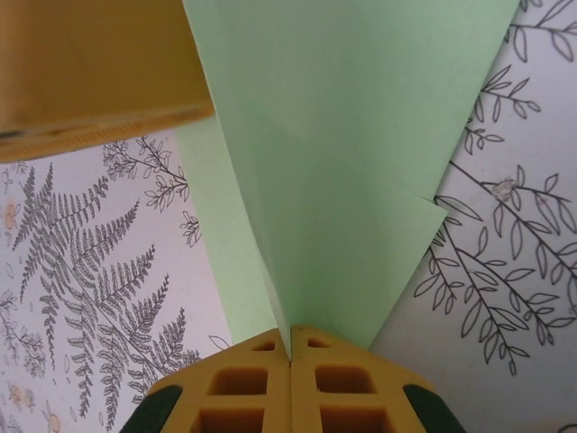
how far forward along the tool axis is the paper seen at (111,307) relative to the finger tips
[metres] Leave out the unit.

0.042

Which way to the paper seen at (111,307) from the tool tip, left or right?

left

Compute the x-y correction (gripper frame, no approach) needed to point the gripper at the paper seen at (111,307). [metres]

left 0.072 and down 0.024

